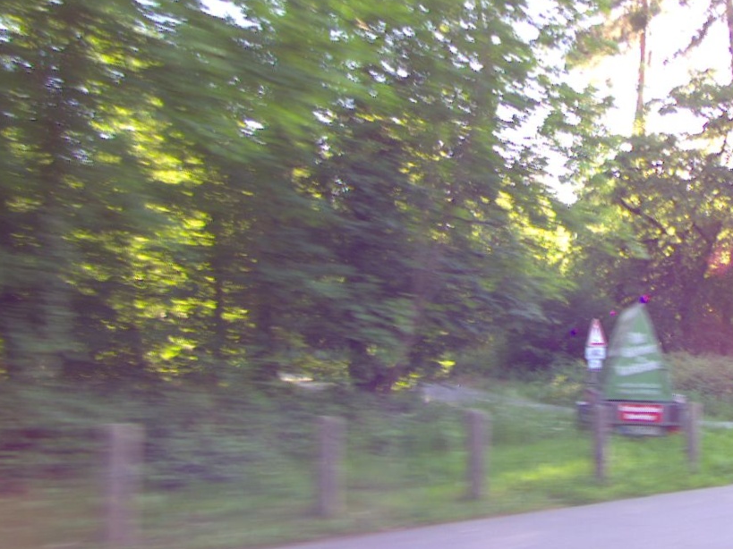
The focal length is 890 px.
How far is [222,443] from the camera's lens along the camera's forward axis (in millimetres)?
8153

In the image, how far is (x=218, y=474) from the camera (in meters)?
7.98

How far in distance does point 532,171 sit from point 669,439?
4156 mm

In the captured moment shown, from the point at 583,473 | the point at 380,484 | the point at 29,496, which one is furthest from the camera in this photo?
the point at 583,473

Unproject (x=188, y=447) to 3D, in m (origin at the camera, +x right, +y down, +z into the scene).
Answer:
(-1.56, 1.49, 8.10)

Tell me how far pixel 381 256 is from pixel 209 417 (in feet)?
34.3

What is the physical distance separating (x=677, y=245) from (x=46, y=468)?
3106cm

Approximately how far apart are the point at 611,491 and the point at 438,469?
5.85ft

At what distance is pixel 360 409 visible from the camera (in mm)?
11626

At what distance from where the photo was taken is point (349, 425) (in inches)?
426

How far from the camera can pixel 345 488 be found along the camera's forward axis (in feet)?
26.0

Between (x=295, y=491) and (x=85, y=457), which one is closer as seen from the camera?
(x=295, y=491)

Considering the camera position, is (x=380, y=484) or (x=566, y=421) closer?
(x=380, y=484)

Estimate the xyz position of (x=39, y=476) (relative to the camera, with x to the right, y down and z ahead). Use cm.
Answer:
(-268, 163, 772)

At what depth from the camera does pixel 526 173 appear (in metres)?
12.7

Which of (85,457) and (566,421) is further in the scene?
(566,421)

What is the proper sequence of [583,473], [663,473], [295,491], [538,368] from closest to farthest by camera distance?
[295,491], [583,473], [663,473], [538,368]

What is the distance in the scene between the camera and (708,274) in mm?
38505

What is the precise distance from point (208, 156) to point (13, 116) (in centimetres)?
545

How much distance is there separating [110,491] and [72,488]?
1.25 m

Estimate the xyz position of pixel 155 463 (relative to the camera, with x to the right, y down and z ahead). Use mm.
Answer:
(-1793, 1577, 7874)

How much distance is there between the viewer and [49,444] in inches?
313

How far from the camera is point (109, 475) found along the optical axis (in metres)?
7.92
